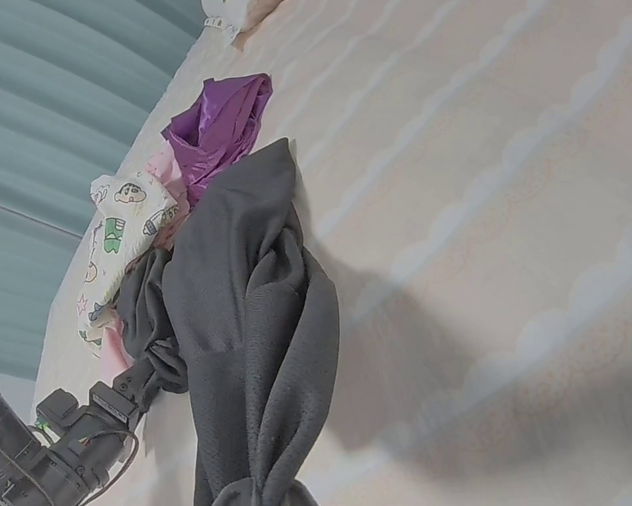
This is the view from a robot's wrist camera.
Which would the camera see as farther away: the spot at pixel [66, 244] or the spot at pixel [519, 207]?

the spot at pixel [66, 244]

Which sits in front relative to the camera, the spot at pixel [130, 488] or the spot at pixel [511, 190]?

the spot at pixel [511, 190]

Please estimate how far the spot at pixel [66, 244] lies from the spot at pixel [130, 488].

~182.4 cm

